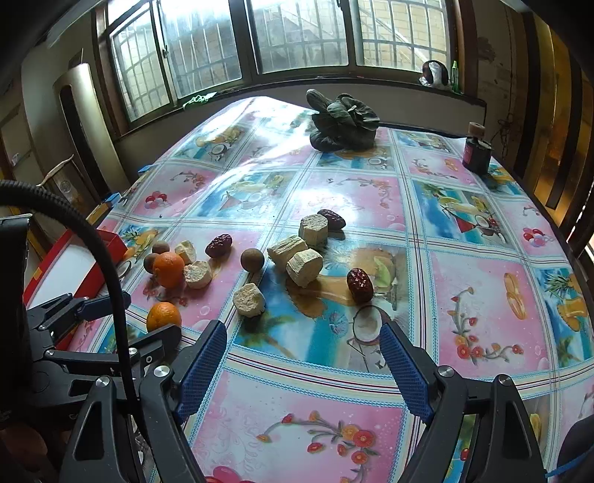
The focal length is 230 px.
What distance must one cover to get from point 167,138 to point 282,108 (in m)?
1.346

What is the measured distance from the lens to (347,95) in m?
0.403

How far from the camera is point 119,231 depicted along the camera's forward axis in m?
0.304

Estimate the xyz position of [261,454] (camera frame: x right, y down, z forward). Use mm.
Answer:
(-24, 119, 105)

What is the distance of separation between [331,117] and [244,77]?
120.8cm

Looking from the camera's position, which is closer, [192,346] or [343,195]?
[192,346]

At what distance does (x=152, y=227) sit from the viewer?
0.967 ft

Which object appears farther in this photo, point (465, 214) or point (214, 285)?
point (465, 214)

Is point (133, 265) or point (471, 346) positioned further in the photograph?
point (133, 265)

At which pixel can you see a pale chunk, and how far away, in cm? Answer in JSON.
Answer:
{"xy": [249, 299], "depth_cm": 17.1}

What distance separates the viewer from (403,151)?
36.9cm

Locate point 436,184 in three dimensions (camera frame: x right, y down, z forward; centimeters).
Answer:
(20.3, -11.9, 28.2)

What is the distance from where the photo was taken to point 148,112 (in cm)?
131.1

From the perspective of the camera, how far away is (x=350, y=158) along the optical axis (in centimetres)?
35.6

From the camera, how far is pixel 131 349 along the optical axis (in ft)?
0.341

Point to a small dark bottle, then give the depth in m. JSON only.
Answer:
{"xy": [476, 148], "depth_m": 0.278}

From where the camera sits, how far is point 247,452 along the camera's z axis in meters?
0.106

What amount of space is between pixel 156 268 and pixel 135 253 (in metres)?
0.122

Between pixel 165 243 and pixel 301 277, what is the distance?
0.171m

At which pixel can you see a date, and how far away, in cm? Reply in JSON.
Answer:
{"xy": [359, 285], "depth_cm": 16.5}

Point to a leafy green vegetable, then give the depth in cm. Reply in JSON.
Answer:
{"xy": [343, 124], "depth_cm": 35.9}
